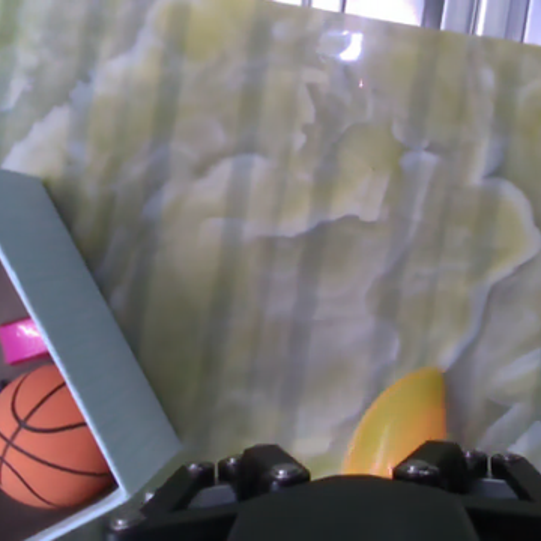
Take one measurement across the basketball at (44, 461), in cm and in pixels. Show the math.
Real span ≈ 5.4 cm
Opposite edges: (7, 387), (67, 506)
Apparent span = √((67 - 7)² + (506 - 387)²) = 133 px
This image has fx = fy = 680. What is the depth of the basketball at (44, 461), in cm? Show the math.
Depth = focal length × real span / apparent span = 680 × 5.4 / 133 = 27.6 cm
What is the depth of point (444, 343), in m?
0.322
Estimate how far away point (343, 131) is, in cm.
32.1
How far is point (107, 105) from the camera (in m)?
0.322
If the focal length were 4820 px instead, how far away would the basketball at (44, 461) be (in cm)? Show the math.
Depth = focal length × real span / apparent span = 4820 × 5.4 / 133 = 195.7 cm
